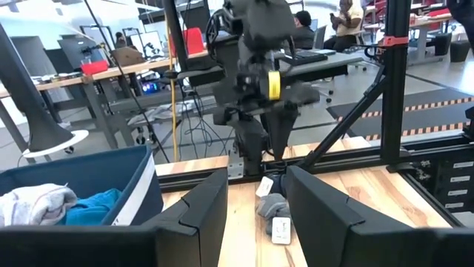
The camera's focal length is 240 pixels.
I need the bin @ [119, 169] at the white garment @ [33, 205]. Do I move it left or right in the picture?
left
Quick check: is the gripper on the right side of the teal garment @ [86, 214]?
Yes
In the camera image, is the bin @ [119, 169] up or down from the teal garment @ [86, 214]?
up
